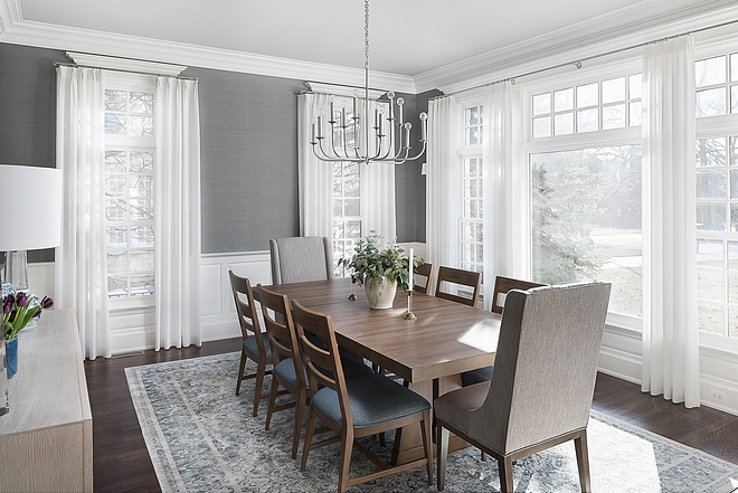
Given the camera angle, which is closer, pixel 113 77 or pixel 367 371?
pixel 367 371

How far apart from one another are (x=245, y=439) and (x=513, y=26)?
12.2 feet

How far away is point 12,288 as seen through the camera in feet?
7.88

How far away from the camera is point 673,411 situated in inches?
137

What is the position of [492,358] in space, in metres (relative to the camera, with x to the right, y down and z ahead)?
(0.56, 0.51, 2.38)

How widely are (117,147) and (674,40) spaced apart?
4604 mm

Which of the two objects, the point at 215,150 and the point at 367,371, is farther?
the point at 215,150

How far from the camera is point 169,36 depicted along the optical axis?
15.3 ft

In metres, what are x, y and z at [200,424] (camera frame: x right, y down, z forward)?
(-1.05, 1.11, 3.29)

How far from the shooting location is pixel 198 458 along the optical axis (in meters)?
2.85

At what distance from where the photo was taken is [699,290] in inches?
148

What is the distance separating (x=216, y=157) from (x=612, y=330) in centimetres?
393

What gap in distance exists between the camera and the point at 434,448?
2777 mm

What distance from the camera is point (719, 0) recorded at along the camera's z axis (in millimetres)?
3375

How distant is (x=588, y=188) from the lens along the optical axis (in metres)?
4.52

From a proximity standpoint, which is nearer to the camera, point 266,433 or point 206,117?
point 266,433

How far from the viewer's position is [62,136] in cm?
445

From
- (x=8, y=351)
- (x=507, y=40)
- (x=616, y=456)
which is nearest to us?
(x=8, y=351)

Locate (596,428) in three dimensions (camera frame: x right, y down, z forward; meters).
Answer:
(1.39, 1.12, 3.22)

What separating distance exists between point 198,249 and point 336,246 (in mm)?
1519

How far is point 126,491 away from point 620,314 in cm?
374

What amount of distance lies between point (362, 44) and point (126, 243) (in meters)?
2.86

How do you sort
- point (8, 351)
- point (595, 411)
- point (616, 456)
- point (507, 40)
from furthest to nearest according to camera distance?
point (507, 40) > point (595, 411) > point (616, 456) > point (8, 351)
